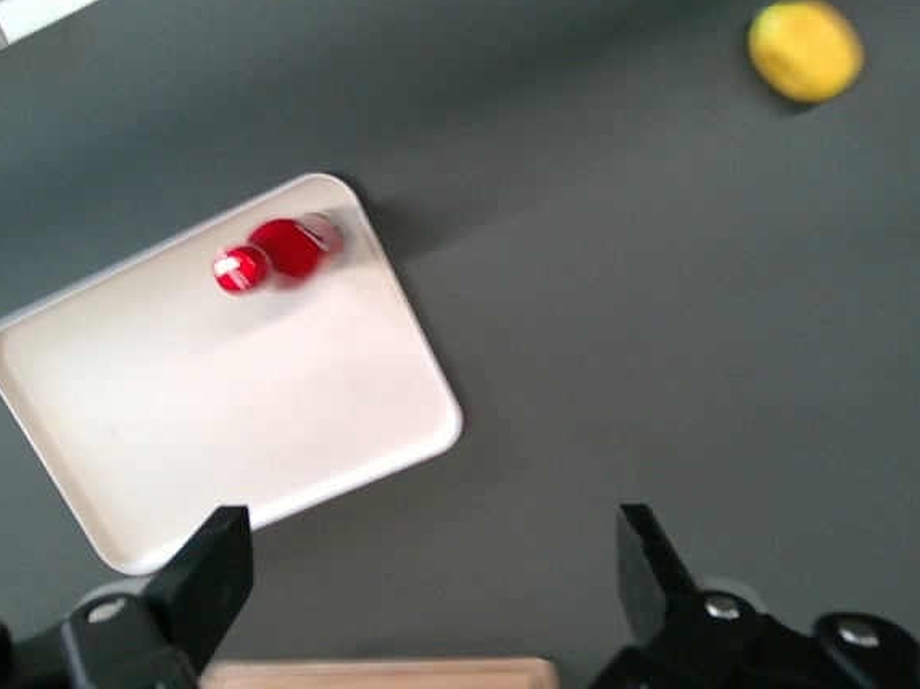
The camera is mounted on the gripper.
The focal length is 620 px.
Looking through the camera, the bottle is about 46.3 cm away.
Relative to where the gripper currently aims, the bottle lies 13.5 cm to the left and 4.9 cm up.
